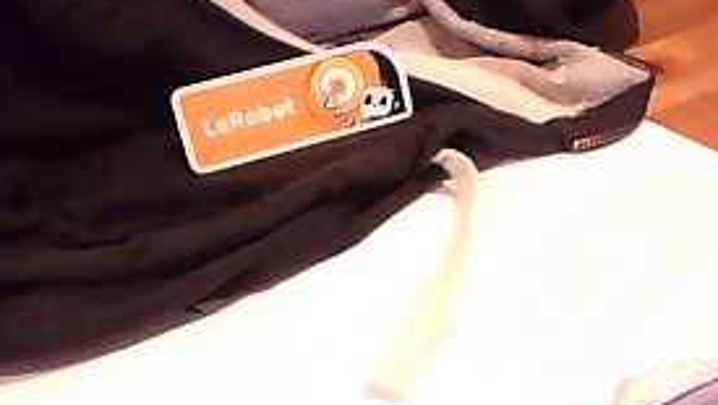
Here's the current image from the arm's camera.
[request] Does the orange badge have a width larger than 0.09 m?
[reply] No.
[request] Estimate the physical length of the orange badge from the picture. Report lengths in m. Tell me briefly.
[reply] Looks like 0.101 m.
